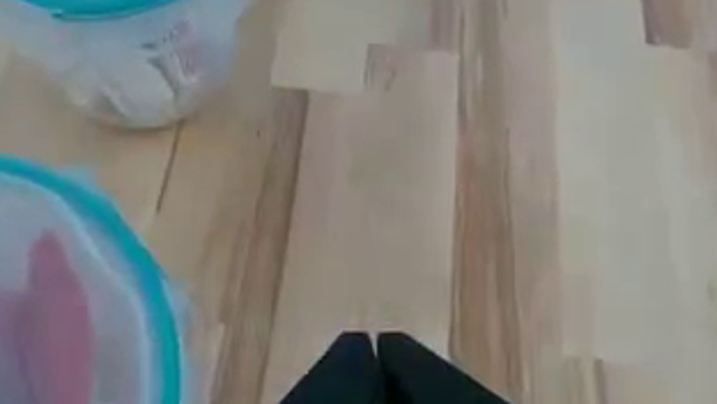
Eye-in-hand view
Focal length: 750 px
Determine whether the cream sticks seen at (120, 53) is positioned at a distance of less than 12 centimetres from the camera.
no
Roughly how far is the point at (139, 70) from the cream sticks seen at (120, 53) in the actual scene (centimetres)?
1.7 centimetres
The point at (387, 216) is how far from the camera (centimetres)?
32.8 centimetres
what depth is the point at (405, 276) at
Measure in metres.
0.312 metres
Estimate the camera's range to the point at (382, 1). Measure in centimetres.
40.1 centimetres
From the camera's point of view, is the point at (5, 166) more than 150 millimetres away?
yes
